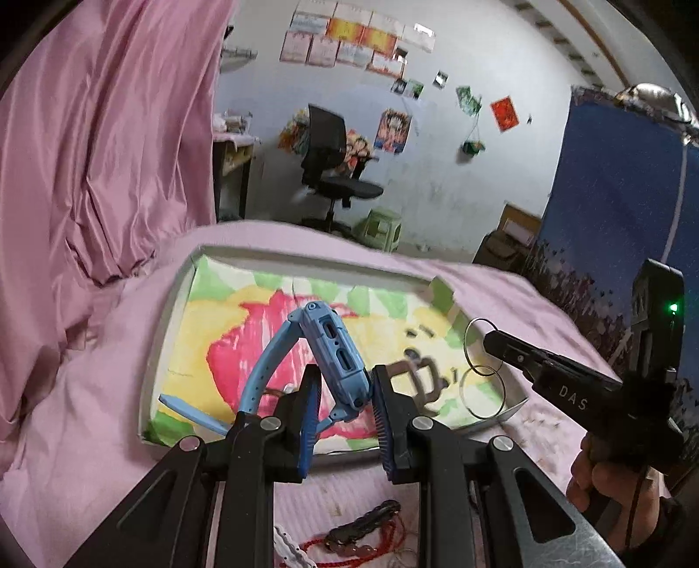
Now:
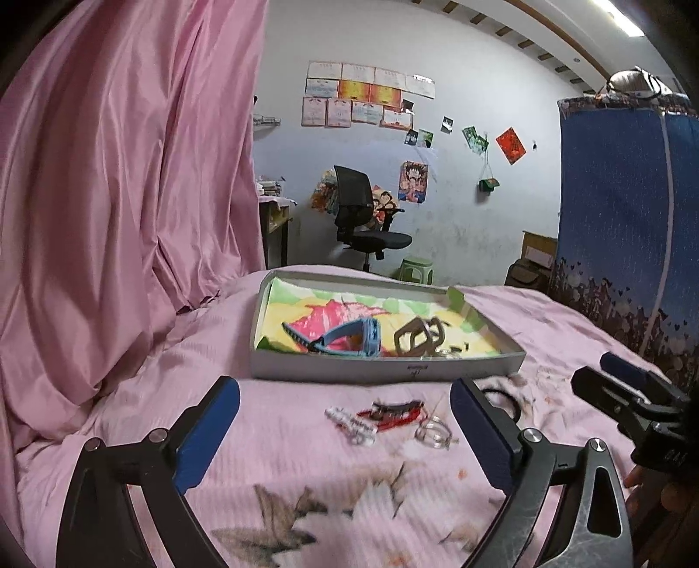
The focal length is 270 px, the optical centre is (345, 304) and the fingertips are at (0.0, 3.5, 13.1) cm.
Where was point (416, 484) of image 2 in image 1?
out of view
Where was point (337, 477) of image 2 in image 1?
out of view
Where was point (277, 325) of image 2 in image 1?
[195, 348]
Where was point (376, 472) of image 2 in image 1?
out of view
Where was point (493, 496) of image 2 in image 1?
out of view
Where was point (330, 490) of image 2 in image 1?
out of view
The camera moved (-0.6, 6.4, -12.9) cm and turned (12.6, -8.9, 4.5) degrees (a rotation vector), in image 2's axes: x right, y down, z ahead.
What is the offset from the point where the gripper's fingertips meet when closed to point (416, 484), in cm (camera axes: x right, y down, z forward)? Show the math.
Same point in image 1: out of view, so can't triangulate
Depth by eye ≈ 12.9 cm
Right of the camera ≈ 4.2 cm
Down from the camera ≈ 10.7 cm
From the fingertips = (right, down, depth) − fingertips = (4.2, 10.7, 12.9) − (0.0, 3.5, 13.1) = (4.2, 7.2, -0.2) cm
Is that point where the fingertips would close? no
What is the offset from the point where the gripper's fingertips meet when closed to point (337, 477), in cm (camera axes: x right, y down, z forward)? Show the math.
Same point in image 1: out of view, so can't triangulate
Depth by eye ≈ 12.8 cm
Right of the camera ≈ -0.4 cm
Down from the camera ≈ 9.7 cm
From the fingertips = (right, down, depth) − fingertips = (-0.4, 9.7, 12.8) − (0.0, 3.5, 13.1) = (-0.4, 6.2, -0.3) cm
Is that point where the fingertips would close? no
